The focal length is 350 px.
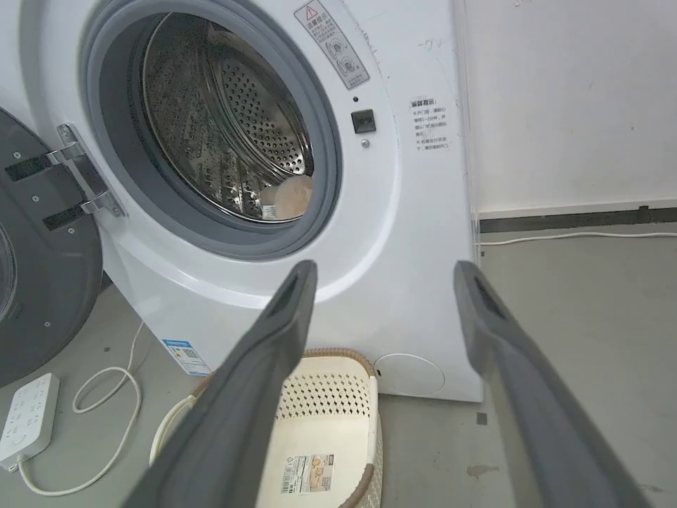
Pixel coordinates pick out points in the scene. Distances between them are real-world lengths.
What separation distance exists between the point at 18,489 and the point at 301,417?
1.929 ft

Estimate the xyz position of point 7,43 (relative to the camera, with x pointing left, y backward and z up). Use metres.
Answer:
(0.385, -0.410, 0.245)

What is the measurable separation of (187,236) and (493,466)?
56.5 cm

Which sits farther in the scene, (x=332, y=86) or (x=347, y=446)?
(x=347, y=446)

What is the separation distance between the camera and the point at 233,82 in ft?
2.152

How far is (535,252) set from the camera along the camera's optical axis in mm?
815

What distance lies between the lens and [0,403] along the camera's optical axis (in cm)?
93.5

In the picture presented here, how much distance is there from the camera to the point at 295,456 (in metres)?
0.580

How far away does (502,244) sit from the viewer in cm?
88.1

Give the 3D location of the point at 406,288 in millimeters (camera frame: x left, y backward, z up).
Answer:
(-85, -430, -43)

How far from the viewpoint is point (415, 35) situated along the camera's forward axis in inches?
10.63

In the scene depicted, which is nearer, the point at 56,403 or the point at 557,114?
the point at 557,114

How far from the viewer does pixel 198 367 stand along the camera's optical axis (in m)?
0.738

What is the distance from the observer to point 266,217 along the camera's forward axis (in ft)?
2.027

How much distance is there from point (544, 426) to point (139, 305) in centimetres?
72.3

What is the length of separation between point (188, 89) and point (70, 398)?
0.800m

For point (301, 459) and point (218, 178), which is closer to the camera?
point (301, 459)

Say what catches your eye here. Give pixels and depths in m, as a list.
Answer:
- white power strip (27, 422): 0.784 m
- plush (288, 198): 0.595 m
